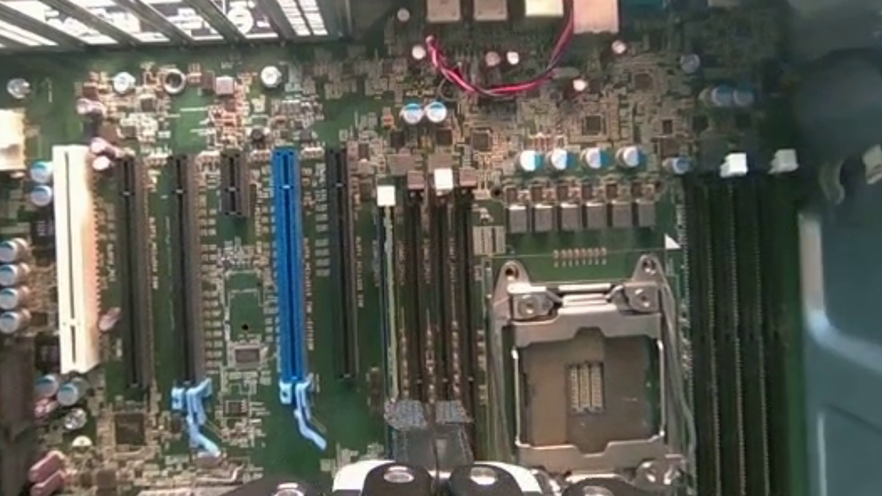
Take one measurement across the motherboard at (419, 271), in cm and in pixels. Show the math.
Actual size ≈ 30.1 cm
Endpoints: (28, 300), (771, 246)
Apparent size = sqrt((771 - 28)^2 + (300 - 246)^2) = 745 px
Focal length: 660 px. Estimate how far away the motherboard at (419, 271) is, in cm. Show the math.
Depth = focal length * actual size / apparent size = 660 * 30.1 / 745 = 26.7 cm
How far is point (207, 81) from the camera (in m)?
0.26
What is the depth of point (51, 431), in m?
0.26
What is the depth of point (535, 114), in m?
0.27
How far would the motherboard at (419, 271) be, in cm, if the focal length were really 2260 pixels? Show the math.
Depth = focal length * actual size / apparent size = 2260 * 30.1 / 745 = 91.3 cm
